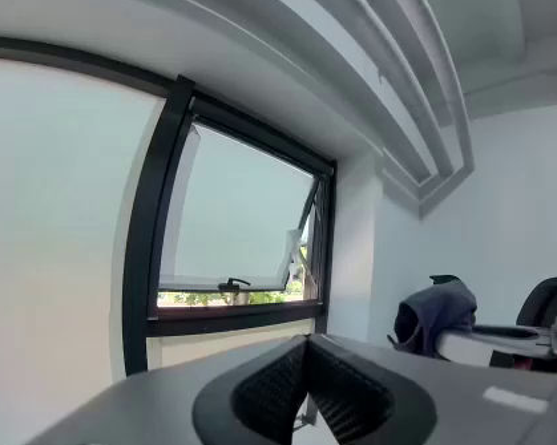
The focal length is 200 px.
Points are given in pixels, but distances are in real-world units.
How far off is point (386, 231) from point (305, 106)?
74.3cm

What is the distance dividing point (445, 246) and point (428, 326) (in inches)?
71.37

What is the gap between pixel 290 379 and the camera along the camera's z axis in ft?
0.270

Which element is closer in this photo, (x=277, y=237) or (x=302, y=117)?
(x=302, y=117)

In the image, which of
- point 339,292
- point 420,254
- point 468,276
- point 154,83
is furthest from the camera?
point 420,254

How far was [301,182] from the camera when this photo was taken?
122.6 cm

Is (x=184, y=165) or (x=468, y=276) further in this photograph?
(x=468, y=276)

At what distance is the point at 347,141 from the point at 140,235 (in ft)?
3.368

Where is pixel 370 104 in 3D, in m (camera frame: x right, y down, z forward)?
(0.470, -0.649, 0.934)

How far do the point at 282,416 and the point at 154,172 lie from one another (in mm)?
728

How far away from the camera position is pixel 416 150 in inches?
50.89

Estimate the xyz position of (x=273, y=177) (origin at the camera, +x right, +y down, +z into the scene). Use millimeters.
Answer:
(-32, -252, 1119)

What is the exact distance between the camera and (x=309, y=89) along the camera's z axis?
28.65 inches

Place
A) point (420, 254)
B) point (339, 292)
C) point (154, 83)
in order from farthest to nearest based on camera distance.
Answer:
point (420, 254)
point (339, 292)
point (154, 83)

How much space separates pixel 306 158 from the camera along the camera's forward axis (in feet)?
3.505

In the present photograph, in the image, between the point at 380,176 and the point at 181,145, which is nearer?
the point at 181,145

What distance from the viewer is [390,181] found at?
1.275 meters

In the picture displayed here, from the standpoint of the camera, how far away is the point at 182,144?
0.711m

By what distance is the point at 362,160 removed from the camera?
1.063 meters

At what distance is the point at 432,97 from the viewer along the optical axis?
65.68 inches

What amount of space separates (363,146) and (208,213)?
2.935ft

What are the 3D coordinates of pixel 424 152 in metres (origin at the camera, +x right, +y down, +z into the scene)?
(1.142, -0.592, 1.317)

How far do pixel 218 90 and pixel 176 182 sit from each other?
0.428 m
